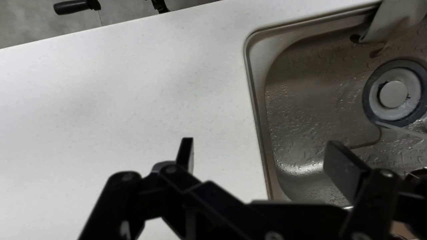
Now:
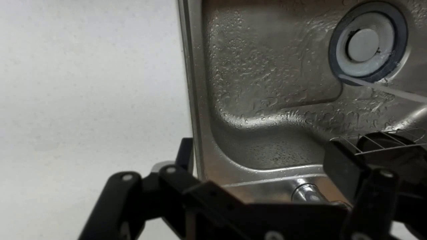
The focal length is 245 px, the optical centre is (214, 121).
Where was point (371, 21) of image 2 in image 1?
[396, 74]
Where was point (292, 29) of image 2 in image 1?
[328, 91]
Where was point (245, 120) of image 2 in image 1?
[299, 167]
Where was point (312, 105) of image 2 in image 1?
[356, 149]
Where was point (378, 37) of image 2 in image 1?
[405, 85]
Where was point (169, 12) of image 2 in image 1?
[246, 106]
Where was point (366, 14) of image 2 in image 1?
[390, 70]
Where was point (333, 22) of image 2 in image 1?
[362, 80]
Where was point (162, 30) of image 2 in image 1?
[241, 117]
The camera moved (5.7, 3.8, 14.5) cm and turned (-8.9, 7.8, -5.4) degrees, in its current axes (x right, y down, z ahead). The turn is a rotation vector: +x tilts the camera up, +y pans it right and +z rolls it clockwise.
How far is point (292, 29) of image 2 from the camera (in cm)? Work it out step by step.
Same point in image 1: (328, 91)
Lens distortion: small
With the camera's turn undone = (328, 91) rotated by (8.9, -7.8, 5.4) degrees = (296, 63)
Shift in y = 63 - 29 = 34 px
Pixels from centre = 63 - 121 = -58 px
Depth = (focal length * move down - pixels from centre * move ahead) / shift = (245 * 3.8 - (-58) * 14.5) / 34 = (931 - (-841)) / 34 = 1772 / 34 = 52.1 cm
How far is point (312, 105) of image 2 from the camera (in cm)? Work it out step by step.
Same point in image 1: (356, 149)
Lens distortion: small
With the camera's turn undone = (356, 149) rotated by (8.9, -7.8, 5.4) degrees = (312, 121)
Shift in y = 121 - 105 = 16 px
Pixels from centre = 121 - 121 = 0 px
Depth = (focal length * move down - pixels from centre * move ahead) / shift = (245 * 3.8 - 0 * 14.5) / 16 = (931 - 0) / 16 = 931 / 16 = 58.2 cm
